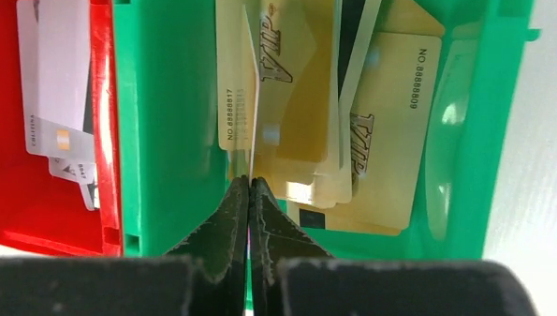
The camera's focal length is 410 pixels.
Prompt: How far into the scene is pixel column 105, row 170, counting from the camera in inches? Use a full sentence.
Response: The scene depth at pixel column 105, row 170 is 5.7in.

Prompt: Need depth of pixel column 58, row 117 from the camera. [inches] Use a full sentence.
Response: The scene depth at pixel column 58, row 117 is 8.3in.

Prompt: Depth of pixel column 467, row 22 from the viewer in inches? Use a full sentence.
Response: The camera is separated from pixel column 467, row 22 by 5.0in.

